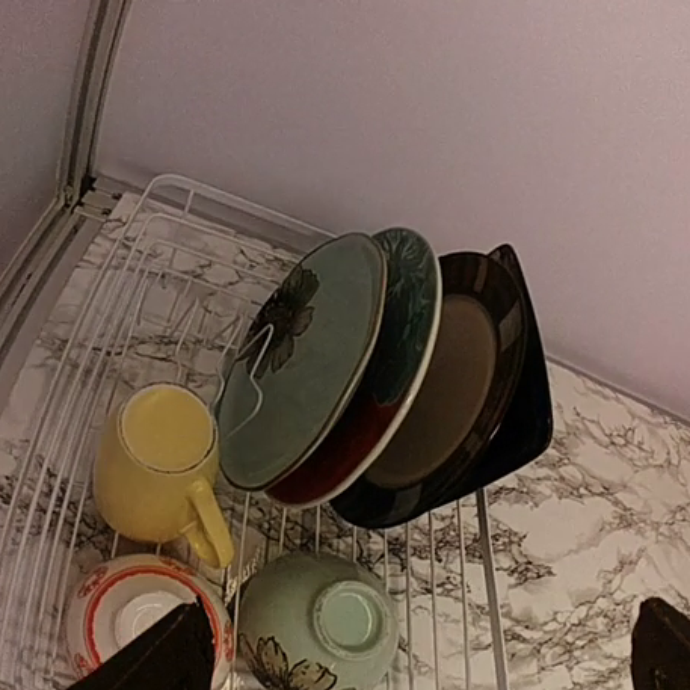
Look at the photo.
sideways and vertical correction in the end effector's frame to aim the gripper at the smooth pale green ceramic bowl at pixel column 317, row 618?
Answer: Shift 2.4 inches left and 6.5 inches down.
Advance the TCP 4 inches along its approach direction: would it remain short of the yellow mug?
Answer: yes
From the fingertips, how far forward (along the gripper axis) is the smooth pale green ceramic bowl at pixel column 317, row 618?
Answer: 5.2 inches.
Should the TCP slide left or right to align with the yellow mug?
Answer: Left, I think.
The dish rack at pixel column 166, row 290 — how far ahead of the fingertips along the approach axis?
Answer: 14.7 inches in the pointing direction.
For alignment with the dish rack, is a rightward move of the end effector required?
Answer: no
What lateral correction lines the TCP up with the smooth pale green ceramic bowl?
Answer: Probably 2.4 inches left.
